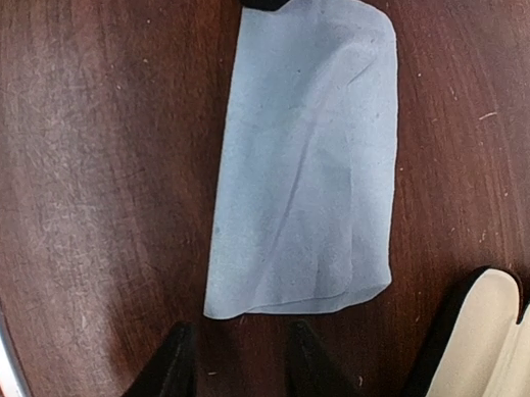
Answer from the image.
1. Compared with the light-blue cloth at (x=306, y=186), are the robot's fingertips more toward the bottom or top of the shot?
bottom
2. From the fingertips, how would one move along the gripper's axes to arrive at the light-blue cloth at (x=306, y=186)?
right: 2.5 centimetres, then up: 2.4 centimetres, then forward: 4.9 centimetres
